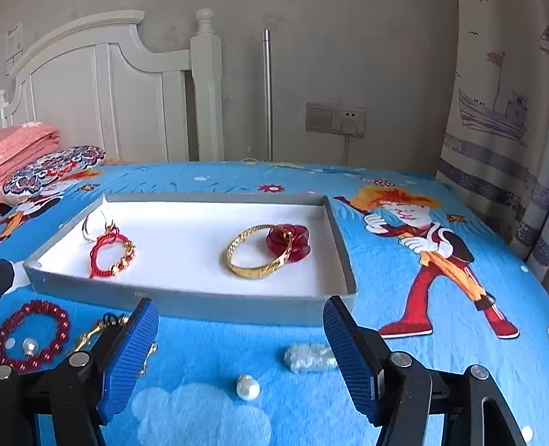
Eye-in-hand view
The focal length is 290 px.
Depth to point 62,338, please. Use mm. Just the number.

161

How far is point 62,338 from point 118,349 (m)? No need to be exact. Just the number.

0.15

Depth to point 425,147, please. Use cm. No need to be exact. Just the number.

77

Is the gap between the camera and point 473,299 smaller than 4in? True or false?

false

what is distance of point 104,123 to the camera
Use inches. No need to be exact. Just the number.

37

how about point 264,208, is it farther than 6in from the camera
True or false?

true

